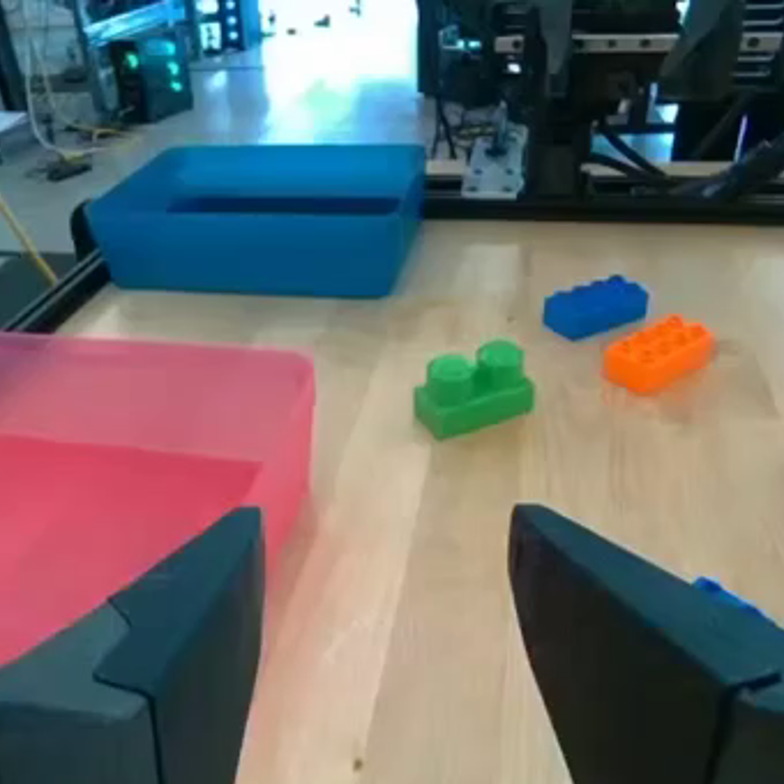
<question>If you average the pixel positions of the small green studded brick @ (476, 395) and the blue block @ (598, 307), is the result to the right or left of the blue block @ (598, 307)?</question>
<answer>Left</answer>
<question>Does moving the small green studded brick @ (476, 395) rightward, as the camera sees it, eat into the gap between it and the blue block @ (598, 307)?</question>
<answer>Yes</answer>
